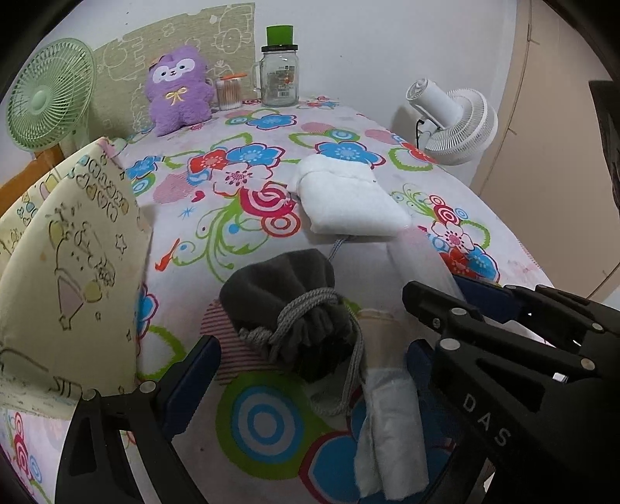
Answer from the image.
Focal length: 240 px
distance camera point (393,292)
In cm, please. 14.4 cm
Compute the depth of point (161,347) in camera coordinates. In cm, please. 11.6 cm
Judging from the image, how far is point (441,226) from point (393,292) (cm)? 9.3 cm
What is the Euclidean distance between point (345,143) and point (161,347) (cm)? 30.0 cm
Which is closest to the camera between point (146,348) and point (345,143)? Point (146,348)
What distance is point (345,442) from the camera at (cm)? 9.2 cm
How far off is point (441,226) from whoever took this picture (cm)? 18.7 cm
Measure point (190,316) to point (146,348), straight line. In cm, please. 3.7 cm
